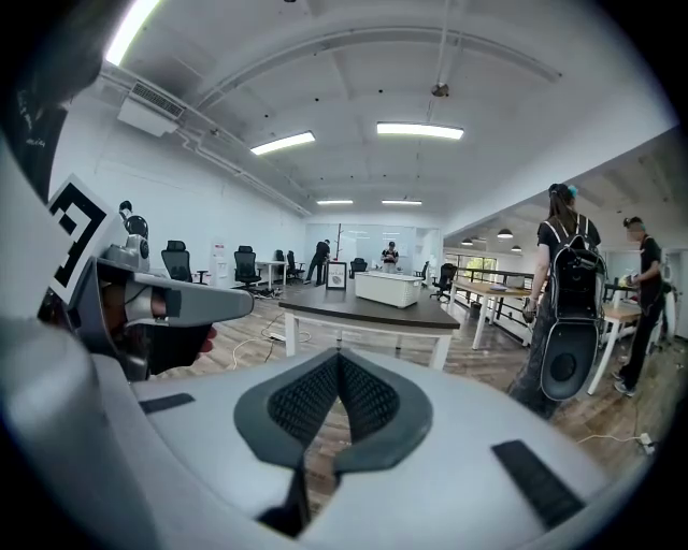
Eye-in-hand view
Compare the depth of the table @ <366, 313> and the spot at <288, 154>. Which is farther?
Answer:
The spot at <288, 154>.
What is the distance between the camera and the spot at <259, 351>?
Answer:
1.48 metres.
Using depth, how far is the spot at <384, 153> from the table @ <366, 313>?
Answer:
4.29 metres.
Tell me the distance from the viewpoint to the spot at <384, 153>.
Answer:
3.45 metres.
Depth to the spot at <262, 313>, please.
Answer:
2.58 metres.
